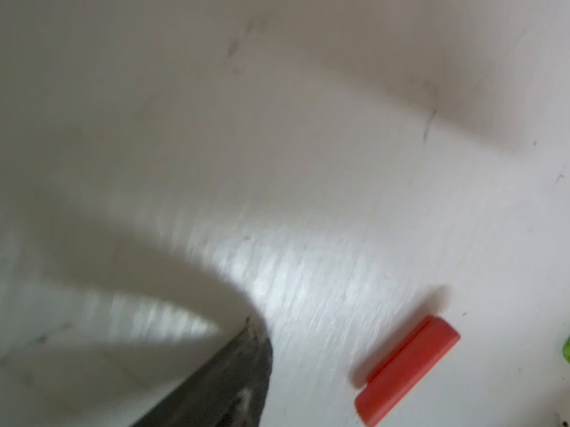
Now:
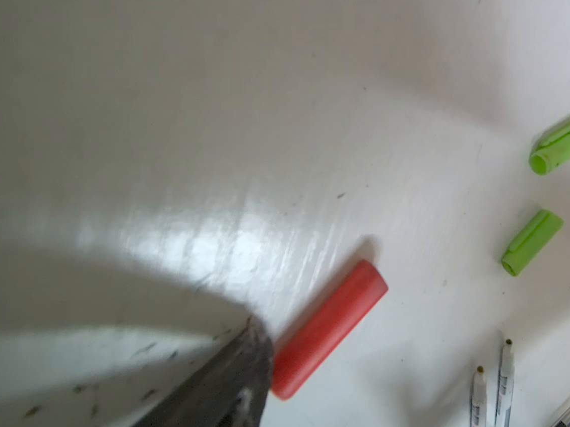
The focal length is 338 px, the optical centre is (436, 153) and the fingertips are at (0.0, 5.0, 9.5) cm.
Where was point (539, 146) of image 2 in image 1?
out of view
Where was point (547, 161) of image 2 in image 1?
out of view
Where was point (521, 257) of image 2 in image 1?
out of view
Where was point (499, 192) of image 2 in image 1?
[560, 296]
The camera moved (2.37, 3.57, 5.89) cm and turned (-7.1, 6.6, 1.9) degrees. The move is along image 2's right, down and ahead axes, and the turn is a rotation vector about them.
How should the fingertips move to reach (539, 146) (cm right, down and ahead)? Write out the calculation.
Same point in image 1: out of view, so can't triangulate
Estimated depth ≈ 15.9 cm
Right of the camera = (x - centre x) · depth / focal length = (539 - 436) · 15.9 / 338 = 4.8 cm
Down from the camera = (y - centre y) · depth / focal length = (146 - 153) · 15.9 / 338 = -0.3 cm
From the fingertips = (right, down, depth) - fingertips = (4.8, -0.3, 15.9) - (0.0, 5.0, 9.5) = (4.8, -5.3, 6.4) cm
Is that point where the fingertips would close? no
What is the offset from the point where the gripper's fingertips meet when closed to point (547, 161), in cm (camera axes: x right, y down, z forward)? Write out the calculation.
Same point in image 1: out of view, so can't triangulate
Estimated depth ≈ 15.3 cm
Right of the camera = (x - centre x) · depth / focal length = (547 - 436) · 15.3 / 338 = 5.0 cm
Down from the camera = (y - centre y) · depth / focal length = (161 - 153) · 15.3 / 338 = 0.4 cm
From the fingertips = (right, down, depth) - fingertips = (5.0, 0.4, 15.3) - (0.0, 5.0, 9.5) = (5.0, -4.6, 5.8) cm
Is that point where the fingertips would close? no
